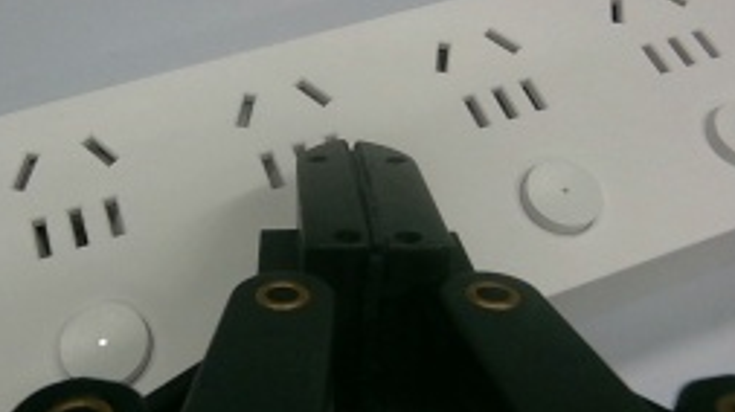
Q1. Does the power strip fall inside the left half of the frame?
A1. no

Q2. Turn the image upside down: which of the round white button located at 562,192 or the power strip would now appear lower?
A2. the power strip

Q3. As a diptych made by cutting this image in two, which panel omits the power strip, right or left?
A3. left

